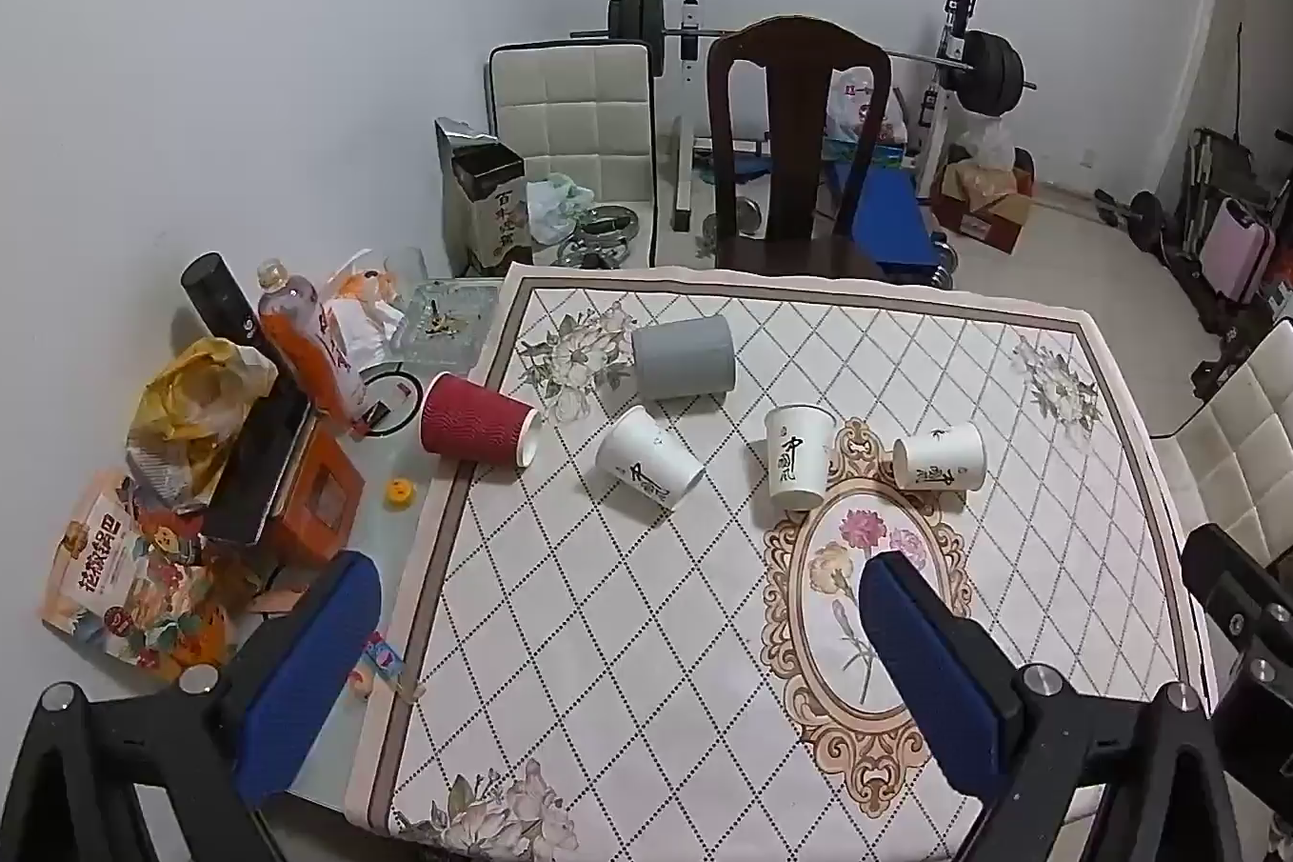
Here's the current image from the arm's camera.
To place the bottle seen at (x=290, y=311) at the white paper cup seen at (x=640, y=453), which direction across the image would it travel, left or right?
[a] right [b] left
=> [a]
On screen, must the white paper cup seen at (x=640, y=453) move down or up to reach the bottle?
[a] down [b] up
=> [b]
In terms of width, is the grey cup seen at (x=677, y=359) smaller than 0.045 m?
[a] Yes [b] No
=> [b]
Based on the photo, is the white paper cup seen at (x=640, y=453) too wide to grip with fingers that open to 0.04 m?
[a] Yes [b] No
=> [a]
